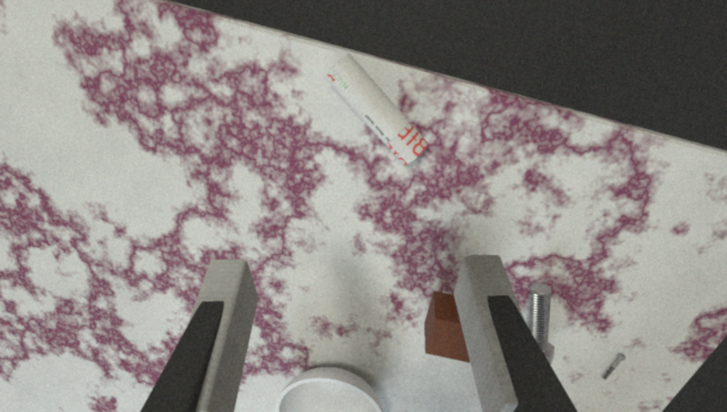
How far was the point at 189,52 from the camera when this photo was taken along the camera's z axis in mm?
217

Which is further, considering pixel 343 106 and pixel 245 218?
pixel 245 218

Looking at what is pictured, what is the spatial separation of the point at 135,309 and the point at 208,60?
0.687ft

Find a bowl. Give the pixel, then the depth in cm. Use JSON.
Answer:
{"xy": [327, 393], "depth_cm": 30.5}

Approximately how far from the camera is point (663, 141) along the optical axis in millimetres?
203

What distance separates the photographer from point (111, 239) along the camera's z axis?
0.909 feet

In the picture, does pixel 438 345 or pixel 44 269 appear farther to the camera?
pixel 44 269

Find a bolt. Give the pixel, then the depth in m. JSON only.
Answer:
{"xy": [541, 318], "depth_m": 0.240}

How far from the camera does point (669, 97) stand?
0.97 metres

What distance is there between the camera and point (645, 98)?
97.5 centimetres

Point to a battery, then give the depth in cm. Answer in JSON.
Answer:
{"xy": [376, 109], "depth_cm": 19.8}

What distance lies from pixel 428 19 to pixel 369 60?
87.7 cm

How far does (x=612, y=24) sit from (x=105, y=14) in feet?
3.58

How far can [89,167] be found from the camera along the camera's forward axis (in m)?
0.26

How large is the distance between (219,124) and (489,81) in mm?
930

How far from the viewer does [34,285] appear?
0.31 metres

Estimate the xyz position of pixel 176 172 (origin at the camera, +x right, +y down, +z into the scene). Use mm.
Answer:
(-124, -22, 248)

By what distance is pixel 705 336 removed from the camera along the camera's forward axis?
0.806 ft

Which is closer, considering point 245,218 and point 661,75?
point 245,218

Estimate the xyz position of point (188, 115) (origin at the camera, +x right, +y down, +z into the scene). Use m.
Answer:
(-0.108, -0.056, 0.232)

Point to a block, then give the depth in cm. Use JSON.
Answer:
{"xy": [444, 329], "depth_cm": 23.4}
